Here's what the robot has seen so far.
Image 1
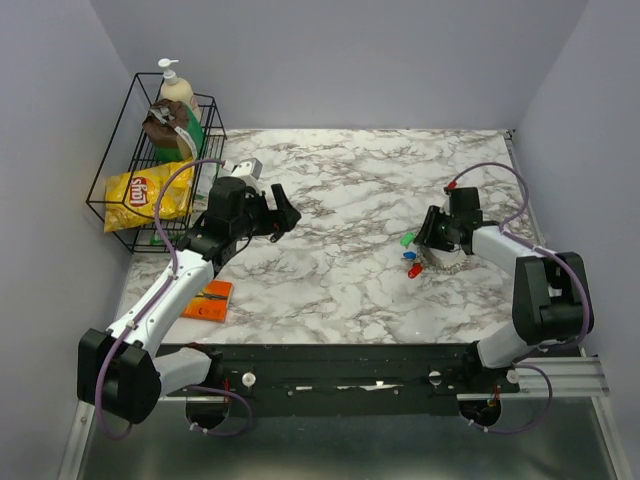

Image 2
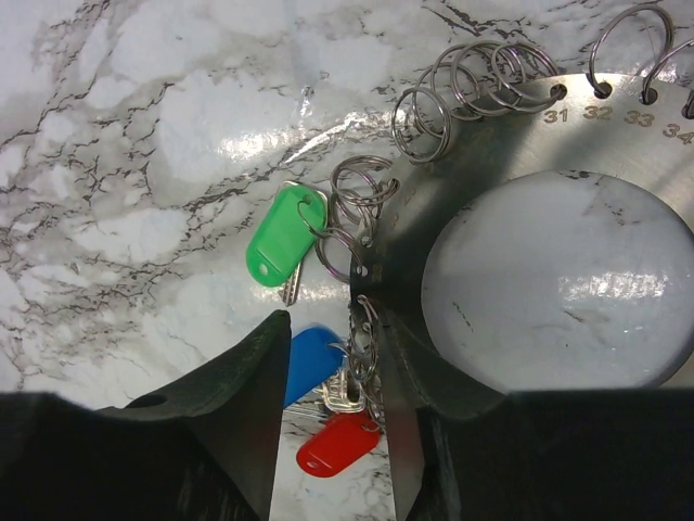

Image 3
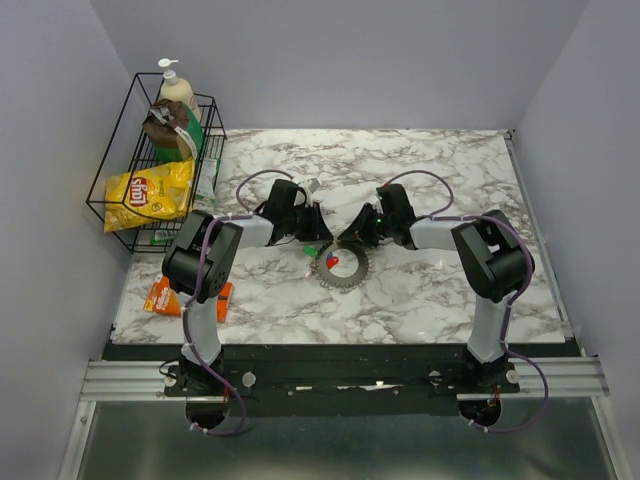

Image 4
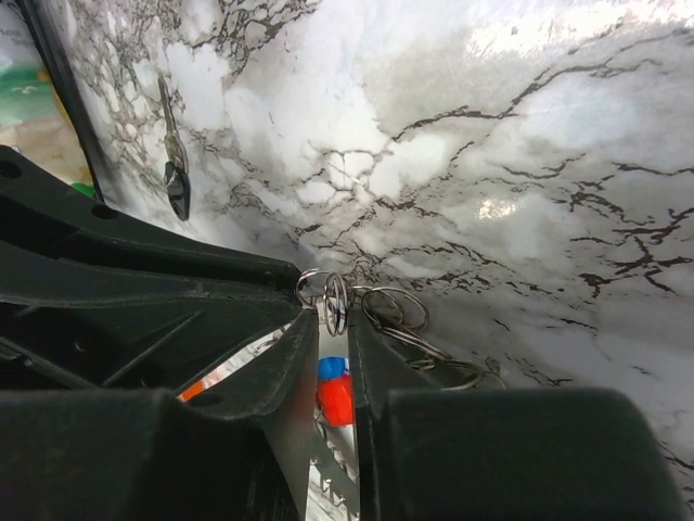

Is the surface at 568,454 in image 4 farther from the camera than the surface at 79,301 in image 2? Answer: Nope
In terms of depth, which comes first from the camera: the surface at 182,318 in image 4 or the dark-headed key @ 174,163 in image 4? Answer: surface at 182,318 in image 4
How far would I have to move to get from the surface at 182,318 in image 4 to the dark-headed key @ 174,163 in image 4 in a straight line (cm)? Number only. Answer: 13.7
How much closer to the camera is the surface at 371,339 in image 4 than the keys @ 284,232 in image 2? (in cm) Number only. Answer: 6.0
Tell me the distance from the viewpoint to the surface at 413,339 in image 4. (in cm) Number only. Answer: 14.5
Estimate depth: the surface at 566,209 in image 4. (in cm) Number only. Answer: 9.0
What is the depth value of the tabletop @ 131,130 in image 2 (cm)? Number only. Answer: 18.7
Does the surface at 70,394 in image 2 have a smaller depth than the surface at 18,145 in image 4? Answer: Yep
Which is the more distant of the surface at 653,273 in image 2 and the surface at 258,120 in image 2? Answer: surface at 258,120 in image 2
